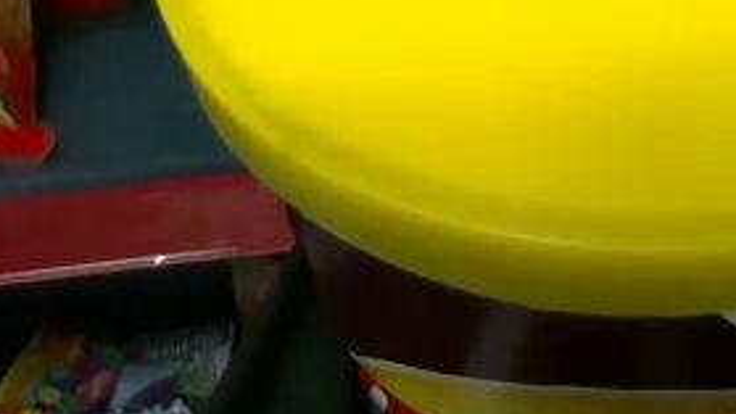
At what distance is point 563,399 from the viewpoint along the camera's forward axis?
67 mm

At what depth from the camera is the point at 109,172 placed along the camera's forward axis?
0.414 metres

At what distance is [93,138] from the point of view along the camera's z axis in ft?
1.446

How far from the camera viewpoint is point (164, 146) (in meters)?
0.424

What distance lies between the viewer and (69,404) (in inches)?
33.12

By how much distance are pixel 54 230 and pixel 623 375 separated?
0.385 m

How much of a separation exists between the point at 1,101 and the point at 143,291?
0.519 m

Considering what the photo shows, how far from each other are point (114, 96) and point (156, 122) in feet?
0.137

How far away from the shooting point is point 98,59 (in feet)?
1.650

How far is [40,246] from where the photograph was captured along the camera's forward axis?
0.415 m

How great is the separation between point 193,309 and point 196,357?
6.5cm

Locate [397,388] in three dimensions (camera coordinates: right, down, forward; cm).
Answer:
(0.3, 1.7, 8.0)

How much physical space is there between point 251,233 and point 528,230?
0.361 m

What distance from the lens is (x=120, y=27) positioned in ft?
1.744

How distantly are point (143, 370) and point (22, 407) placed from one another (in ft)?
0.362

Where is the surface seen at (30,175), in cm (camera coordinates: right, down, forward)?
(-15.4, -1.4, 42.3)

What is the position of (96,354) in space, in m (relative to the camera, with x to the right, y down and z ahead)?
(-0.265, 0.149, 0.890)

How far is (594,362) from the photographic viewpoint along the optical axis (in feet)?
0.201
